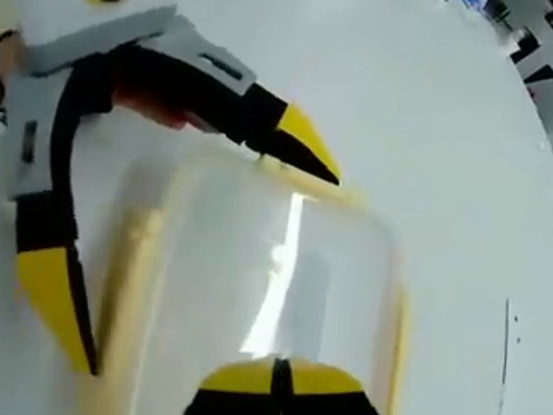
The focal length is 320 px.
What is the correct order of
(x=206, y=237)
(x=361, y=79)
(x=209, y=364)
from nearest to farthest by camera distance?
(x=209, y=364) → (x=206, y=237) → (x=361, y=79)

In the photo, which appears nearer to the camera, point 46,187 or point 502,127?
point 46,187

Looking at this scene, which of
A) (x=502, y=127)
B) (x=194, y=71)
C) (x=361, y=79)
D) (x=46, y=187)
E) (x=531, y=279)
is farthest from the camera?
(x=502, y=127)

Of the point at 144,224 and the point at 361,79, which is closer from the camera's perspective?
the point at 144,224

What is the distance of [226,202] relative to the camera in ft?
0.744

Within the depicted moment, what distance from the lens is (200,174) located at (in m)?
0.225

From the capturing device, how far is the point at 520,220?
17.98 inches

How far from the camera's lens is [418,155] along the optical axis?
1.166 feet

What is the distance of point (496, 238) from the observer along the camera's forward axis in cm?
38.6

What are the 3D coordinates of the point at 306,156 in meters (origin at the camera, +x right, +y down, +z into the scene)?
(0.016, -0.027, 0.167)

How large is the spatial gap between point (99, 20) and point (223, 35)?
8.56 inches

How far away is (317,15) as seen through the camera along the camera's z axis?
381mm

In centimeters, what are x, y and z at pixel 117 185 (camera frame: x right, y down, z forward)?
(-10.7, -1.6, 19.5)

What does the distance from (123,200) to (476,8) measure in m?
1.648

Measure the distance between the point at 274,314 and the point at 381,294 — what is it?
10.2 cm

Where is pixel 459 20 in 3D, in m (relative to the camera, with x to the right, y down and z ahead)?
(0.635, -0.663, 0.836)

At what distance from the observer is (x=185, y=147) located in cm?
22.8

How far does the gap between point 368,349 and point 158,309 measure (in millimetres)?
166

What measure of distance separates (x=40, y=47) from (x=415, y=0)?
882 millimetres

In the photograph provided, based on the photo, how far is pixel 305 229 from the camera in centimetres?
24.7

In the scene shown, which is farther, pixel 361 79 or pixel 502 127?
pixel 502 127

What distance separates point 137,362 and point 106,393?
2.9cm

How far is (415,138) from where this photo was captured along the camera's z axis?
36.6cm
